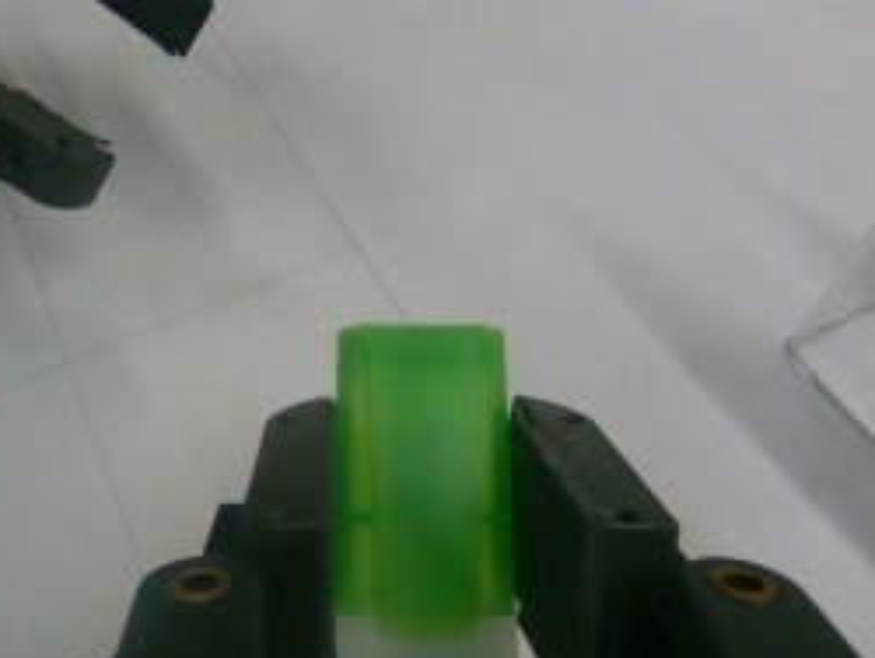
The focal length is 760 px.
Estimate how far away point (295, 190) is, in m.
0.25
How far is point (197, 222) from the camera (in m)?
0.24
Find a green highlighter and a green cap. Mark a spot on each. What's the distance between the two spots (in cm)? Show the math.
Green highlighter: at (425, 603), depth ~ 7.8 cm
Green cap: at (421, 376), depth ~ 8.7 cm
Difference in the image plane ~ 2.4 cm
Depth difference = 8.7 - 7.8 = 0.9 cm
Total distance = sqrt(difference in the image plane**2 + depth difference**2) = sqrt(2.4**2 + 0.9**2) = 2.6 cm
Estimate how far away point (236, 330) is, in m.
0.22
